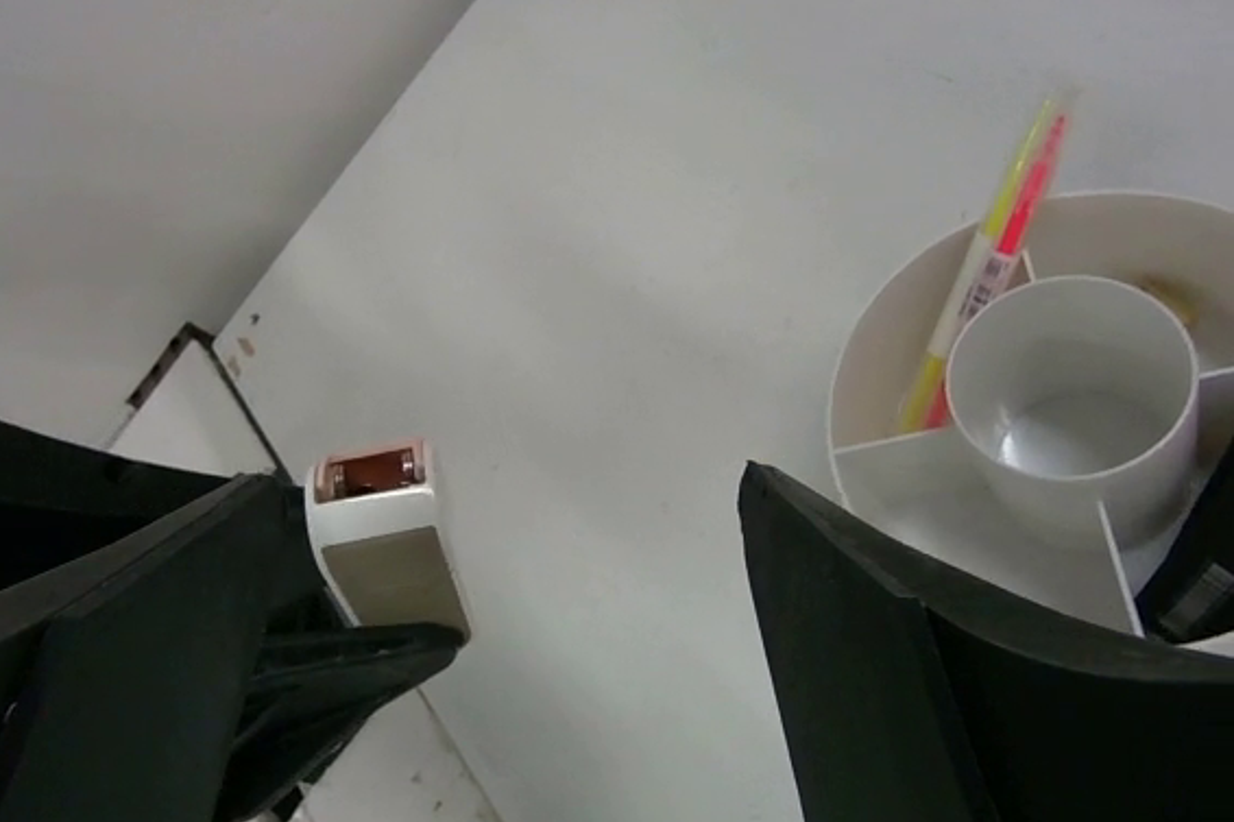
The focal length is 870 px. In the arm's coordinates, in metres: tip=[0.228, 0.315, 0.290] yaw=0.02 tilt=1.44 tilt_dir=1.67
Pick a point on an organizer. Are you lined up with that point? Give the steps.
Organizer: at (886, 360)
Spot straight below the gripper: (898, 709)
Gap right in the image ≈ 0.039 m
Gap up in the image ≈ 0.106 m
Image right, in the arm's axes = (cos(yaw), sin(yaw)) = (cos(0.02), sin(0.02)) = (1.000, 0.020)
Image up, in the arm's axes = (-sin(yaw), cos(yaw)) = (-0.020, 1.000)
Move = gap right * image right + gap up * image up = 0.039 * (1.000, 0.020) + 0.106 * (-0.020, 1.000) = (0.037, 0.107) m
Goal = tip + move = (0.228, 0.315) + (0.037, 0.107) = (0.265, 0.422) m
Length of the move = sqrt(0.037^2 + 0.107^2) = 0.113 m
Lined up (within 0.02 m)? 0.113 >= 0.02, so no
